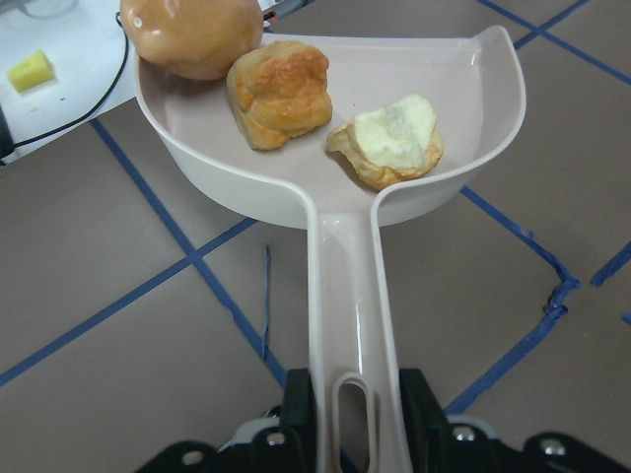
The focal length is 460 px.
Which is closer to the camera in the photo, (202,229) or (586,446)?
(586,446)

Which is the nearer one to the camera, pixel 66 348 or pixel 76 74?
pixel 66 348

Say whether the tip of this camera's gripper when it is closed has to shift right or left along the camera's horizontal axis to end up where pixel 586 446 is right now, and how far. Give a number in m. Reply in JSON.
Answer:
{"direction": "right", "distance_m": 0.048}

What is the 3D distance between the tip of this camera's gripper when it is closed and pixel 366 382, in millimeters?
18

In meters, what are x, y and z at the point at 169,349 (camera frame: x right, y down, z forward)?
(-0.122, 0.091, 0.374)

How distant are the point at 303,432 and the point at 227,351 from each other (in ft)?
0.879

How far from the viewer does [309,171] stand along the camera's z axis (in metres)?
0.227

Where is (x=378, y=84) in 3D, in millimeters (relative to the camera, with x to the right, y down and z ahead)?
(34, -88, 260)

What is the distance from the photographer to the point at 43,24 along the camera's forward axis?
71.3 cm

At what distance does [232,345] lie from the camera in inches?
14.62

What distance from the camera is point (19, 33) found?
2.312 feet

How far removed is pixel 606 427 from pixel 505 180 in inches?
8.78

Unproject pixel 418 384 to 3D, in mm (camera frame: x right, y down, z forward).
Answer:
(29, 42, 132)

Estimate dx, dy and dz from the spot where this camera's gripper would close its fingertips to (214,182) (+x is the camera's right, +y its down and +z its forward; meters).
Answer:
(-0.057, -0.081, 0.037)

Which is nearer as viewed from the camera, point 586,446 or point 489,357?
point 586,446

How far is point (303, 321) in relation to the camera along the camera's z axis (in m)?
0.378

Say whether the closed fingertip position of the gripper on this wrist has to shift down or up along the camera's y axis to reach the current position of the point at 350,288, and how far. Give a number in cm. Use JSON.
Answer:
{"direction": "up", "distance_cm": 3.9}

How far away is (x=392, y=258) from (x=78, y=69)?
542 mm

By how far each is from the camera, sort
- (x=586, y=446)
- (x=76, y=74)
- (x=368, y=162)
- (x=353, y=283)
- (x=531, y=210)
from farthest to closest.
(x=76, y=74), (x=531, y=210), (x=368, y=162), (x=353, y=283), (x=586, y=446)

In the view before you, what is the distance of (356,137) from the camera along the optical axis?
0.211 meters

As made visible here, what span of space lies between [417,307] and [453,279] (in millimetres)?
41

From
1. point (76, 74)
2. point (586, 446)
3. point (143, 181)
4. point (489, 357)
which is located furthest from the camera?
point (76, 74)

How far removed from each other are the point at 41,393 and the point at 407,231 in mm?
333

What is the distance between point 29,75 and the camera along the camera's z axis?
0.632m

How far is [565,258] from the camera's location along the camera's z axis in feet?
1.279

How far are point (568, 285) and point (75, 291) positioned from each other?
42.4cm

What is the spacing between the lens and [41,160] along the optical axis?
497 millimetres
